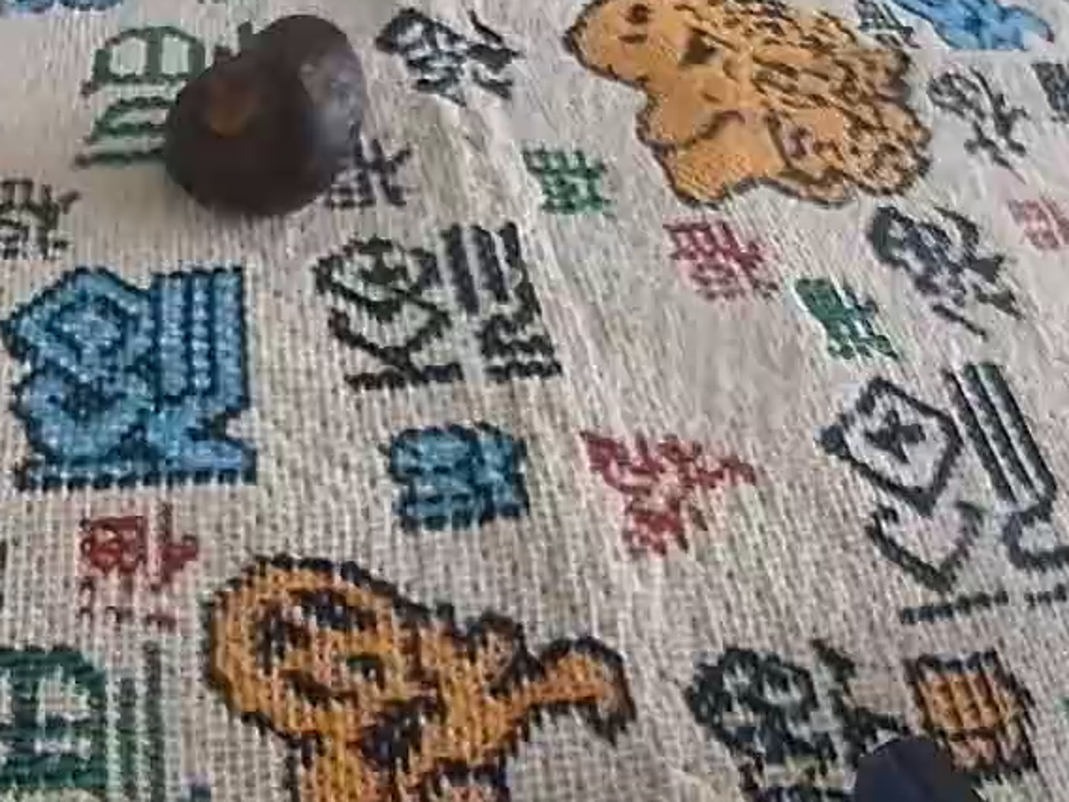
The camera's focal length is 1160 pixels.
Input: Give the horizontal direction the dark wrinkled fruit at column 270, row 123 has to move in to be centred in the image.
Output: Right.
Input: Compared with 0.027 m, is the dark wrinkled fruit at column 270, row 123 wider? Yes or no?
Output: Yes.
